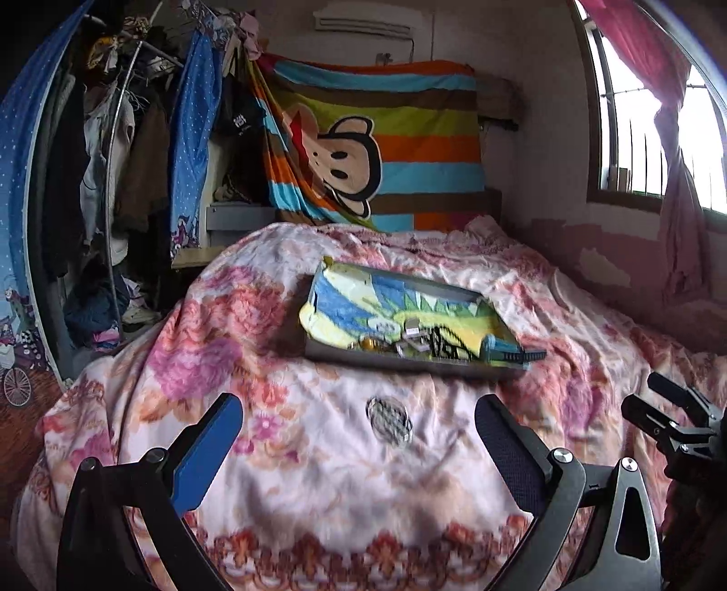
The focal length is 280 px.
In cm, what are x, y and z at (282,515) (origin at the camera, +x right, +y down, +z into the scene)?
(-5.5, 14.3, 16.0)

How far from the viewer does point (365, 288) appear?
1.740 ft

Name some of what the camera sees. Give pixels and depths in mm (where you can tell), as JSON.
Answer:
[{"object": "pink floral blanket", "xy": [273, 478], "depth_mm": 193}, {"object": "shallow grey tray", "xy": [409, 362], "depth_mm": 348}, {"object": "black comb-like clip", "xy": [530, 357], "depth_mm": 356}, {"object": "striped monkey blanket", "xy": [386, 137], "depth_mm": 1475}, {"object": "pink curtain", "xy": [659, 114]}]

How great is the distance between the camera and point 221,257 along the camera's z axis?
0.608 meters

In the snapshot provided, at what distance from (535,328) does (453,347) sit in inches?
13.16

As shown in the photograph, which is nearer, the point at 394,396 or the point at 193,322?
the point at 394,396

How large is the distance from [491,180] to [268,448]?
84.73 inches

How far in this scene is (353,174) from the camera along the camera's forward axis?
1542 millimetres

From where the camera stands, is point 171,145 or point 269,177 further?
point 269,177

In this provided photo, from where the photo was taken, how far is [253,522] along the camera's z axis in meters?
0.153

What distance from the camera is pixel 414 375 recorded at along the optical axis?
352mm

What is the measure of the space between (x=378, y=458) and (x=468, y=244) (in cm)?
151.2

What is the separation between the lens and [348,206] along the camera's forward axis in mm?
1550

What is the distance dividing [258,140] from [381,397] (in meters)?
1.421

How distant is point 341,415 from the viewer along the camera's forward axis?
0.897ft

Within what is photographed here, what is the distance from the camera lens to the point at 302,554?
0.445ft

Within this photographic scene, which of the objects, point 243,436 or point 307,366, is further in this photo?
point 307,366

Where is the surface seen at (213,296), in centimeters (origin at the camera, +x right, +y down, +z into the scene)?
(-25.3, -3.6, 44.2)
